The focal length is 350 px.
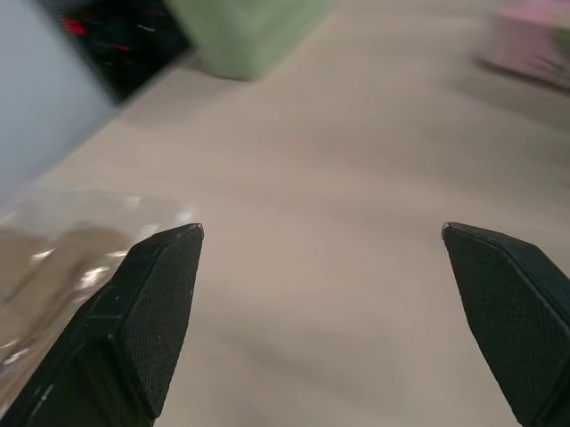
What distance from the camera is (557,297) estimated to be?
6.1cm

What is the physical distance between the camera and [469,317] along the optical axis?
0.086 metres

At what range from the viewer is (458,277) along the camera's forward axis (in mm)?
91

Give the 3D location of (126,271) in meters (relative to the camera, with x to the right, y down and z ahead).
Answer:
(-0.031, 0.011, 0.069)

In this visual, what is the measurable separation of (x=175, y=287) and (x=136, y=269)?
0.50 inches

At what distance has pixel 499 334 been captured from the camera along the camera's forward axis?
0.243 feet

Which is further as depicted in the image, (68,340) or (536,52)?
(536,52)

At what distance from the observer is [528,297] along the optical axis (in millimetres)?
65

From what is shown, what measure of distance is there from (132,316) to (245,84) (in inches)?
16.31

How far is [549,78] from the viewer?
30.6cm

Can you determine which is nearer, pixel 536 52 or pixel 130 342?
pixel 130 342

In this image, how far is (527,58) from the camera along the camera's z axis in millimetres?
327

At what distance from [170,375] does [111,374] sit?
0.70 inches

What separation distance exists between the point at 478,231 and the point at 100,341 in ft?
0.277

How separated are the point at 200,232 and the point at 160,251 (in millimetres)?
25

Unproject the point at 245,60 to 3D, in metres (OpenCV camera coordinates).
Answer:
(-0.051, -0.200, 0.451)

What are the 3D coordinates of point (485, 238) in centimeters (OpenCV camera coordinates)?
(4.6, 0.5, 8.0)

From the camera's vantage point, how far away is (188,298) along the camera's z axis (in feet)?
0.288

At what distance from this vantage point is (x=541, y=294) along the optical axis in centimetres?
6.2

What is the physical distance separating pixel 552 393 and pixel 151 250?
0.081m
